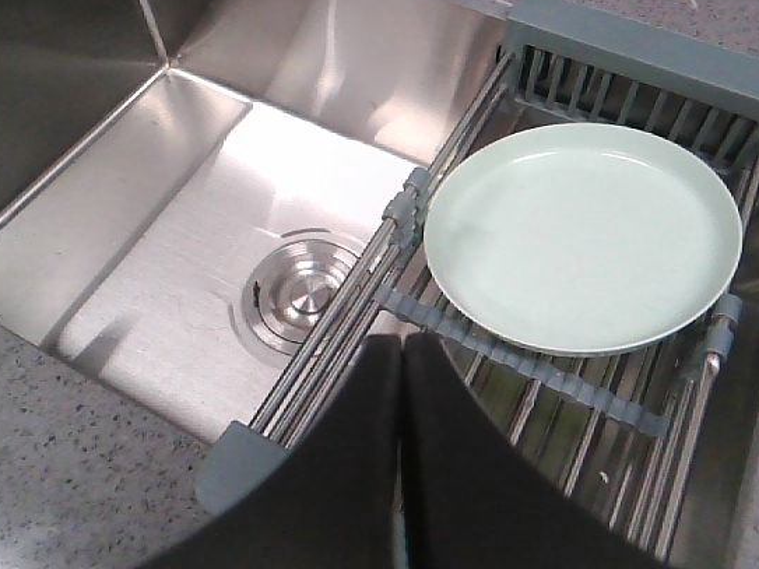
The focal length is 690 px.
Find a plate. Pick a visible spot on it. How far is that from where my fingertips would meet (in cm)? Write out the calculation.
Where the fingertips would meet: at (405, 389), depth ~ 12.0 cm
Plate: at (583, 238), depth ~ 43.4 cm
Forward = object depth - fingertip depth = 43.4 - 12.0 = 31.4 cm
Right of the fingertips ~ 11.2 cm
Down from the fingertips ~ -1.6 cm
Distance = sqrt(forward**2 + right**2 + down**2) = sqrt(31.4**2 + 11.2**2 + (-1.6)**2) = 33.4 cm
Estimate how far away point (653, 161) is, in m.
0.453
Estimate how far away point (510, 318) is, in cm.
40.2
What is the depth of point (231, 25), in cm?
63.7
